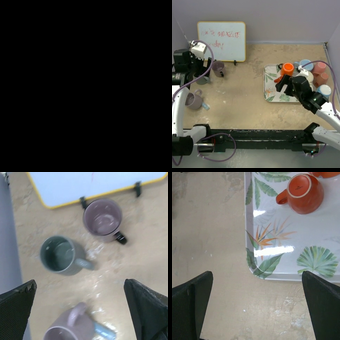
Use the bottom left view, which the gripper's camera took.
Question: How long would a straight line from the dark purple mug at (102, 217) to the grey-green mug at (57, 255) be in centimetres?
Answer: 16.4

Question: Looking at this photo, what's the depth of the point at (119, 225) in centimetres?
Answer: 32.7

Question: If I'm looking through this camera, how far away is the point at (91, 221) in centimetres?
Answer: 36.8

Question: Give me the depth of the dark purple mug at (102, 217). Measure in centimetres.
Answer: 38.7

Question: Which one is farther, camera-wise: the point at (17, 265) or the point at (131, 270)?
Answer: point at (17, 265)

